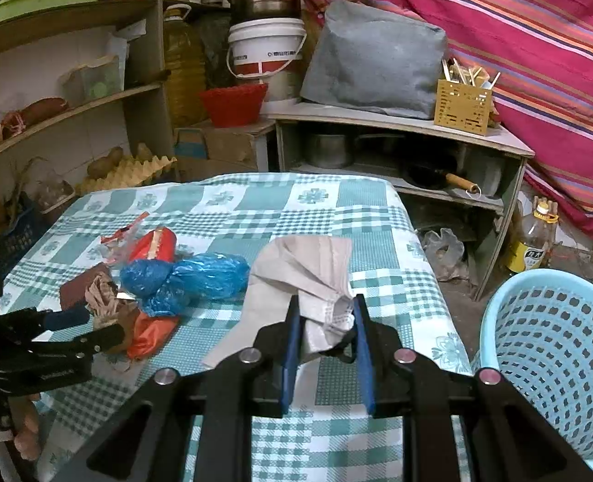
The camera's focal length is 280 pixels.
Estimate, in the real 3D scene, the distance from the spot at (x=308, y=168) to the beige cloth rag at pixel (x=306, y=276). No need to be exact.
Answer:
84 cm
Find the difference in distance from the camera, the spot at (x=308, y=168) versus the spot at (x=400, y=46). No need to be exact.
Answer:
It's 32 cm farther away.
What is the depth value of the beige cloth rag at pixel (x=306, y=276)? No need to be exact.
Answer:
Around 13 cm.
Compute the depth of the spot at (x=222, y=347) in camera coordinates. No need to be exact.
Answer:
Estimated at 14 cm.
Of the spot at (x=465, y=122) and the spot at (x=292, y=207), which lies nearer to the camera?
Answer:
The spot at (x=292, y=207), it seems.
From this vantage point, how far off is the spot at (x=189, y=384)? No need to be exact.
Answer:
I'd estimate 7 cm.
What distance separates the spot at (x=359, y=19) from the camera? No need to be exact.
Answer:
Close to 64 cm.
